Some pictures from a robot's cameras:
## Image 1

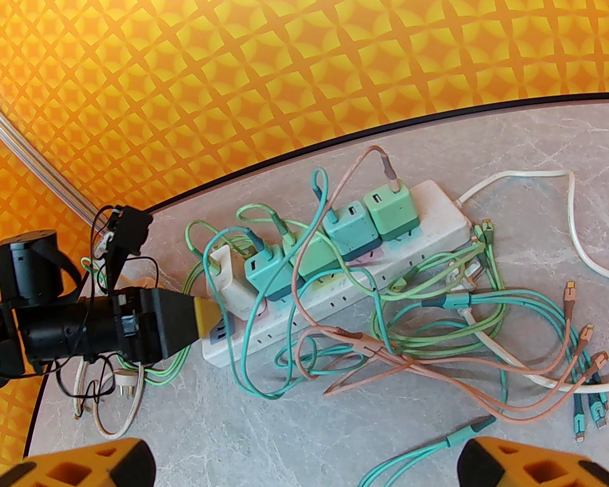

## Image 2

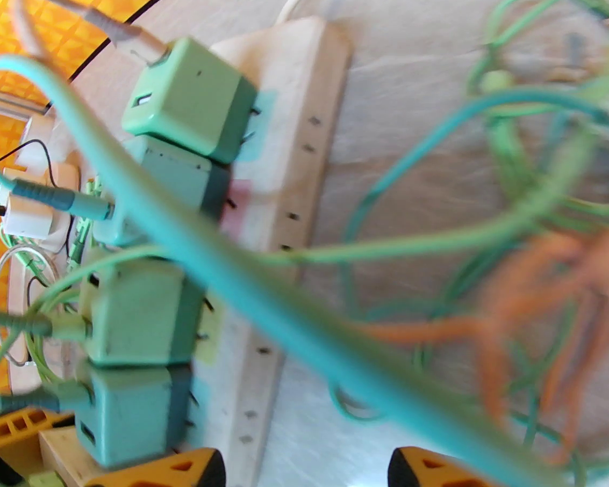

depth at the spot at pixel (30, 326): 3.5 inches
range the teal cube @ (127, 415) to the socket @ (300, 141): 5.1 inches
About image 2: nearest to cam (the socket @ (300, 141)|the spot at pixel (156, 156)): The spot at pixel (156, 156)
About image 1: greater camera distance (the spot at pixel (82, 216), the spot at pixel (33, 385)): The spot at pixel (82, 216)
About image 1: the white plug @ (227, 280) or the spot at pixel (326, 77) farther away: The spot at pixel (326, 77)
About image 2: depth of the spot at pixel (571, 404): 3.6 inches
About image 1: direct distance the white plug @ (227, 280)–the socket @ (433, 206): 8.3 inches
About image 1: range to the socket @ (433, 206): 13.3 inches
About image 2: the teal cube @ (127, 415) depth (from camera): 4.3 inches
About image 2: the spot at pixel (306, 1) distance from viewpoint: 7.7 inches
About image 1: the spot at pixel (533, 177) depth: 13.3 inches
